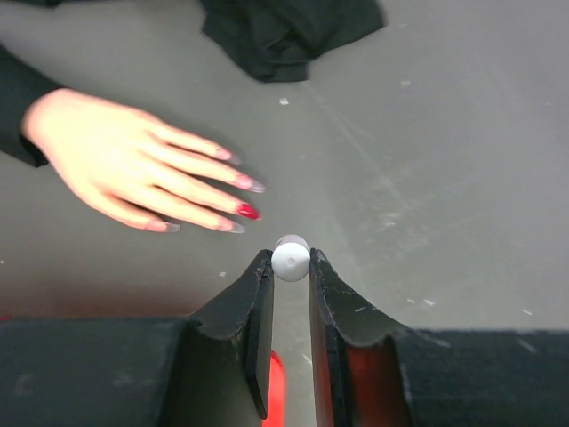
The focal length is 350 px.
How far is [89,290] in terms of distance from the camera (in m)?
0.292

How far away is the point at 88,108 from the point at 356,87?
0.222m

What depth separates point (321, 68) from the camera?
1.023 ft

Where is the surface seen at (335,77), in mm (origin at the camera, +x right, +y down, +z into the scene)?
(42, -123, 312)

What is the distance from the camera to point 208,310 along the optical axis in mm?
85

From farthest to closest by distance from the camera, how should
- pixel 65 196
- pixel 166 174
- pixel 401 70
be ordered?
pixel 401 70 → pixel 65 196 → pixel 166 174

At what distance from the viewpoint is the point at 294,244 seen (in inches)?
5.46

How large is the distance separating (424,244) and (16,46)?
39.4cm

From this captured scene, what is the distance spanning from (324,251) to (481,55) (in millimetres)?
236

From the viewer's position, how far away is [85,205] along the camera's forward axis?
29.4 centimetres

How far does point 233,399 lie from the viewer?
0.065 meters

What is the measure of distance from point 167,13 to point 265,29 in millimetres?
98

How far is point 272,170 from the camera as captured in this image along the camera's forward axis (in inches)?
12.05

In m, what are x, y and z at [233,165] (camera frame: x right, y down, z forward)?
(-0.049, -0.043, 0.303)

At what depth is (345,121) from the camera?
1.023 ft

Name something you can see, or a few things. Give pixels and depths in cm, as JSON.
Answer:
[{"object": "nails", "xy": [247, 213], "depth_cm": 29.3}, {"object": "black sleeve", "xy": [11, 107], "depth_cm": 24.7}, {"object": "grey table", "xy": [444, 177], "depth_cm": 31.7}, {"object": "crumpled black cloth", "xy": [284, 36], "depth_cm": 28.0}, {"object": "white cap", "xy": [290, 256], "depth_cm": 13.6}]

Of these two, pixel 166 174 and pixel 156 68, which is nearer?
pixel 166 174
